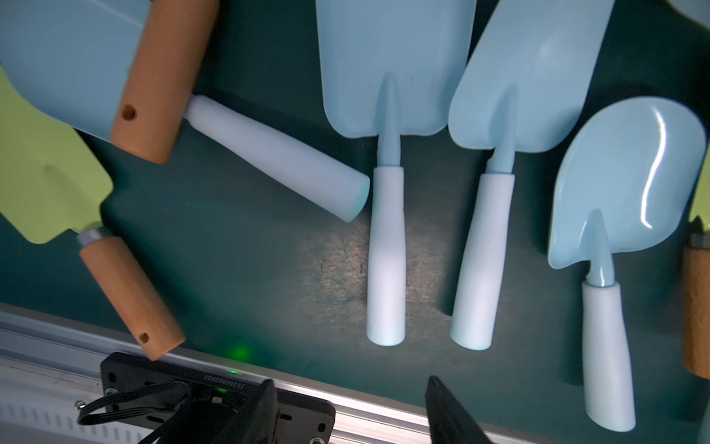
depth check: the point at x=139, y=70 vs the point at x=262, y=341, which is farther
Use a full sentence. Of the two, the point at x=139, y=70 and the point at x=262, y=341, the farther is the point at x=262, y=341.
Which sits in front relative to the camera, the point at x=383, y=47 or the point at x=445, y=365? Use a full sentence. Measured from the camera, the closer of the point at x=383, y=47 and the point at x=445, y=365 is the point at x=383, y=47.
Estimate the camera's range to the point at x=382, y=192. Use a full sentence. Looking through the camera, the point at x=382, y=192 is about 14.3 cm away.
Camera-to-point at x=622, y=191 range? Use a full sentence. The range from the camera to the point at x=622, y=191 is 13.7 cm.
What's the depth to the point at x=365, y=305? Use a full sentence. Relative to the camera, the point at x=365, y=305 sits at a depth of 18.6 cm.
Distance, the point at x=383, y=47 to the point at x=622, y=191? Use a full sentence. Measured in 3D, the distance from the point at x=383, y=47 to the point at x=622, y=191 is 14.9 cm.
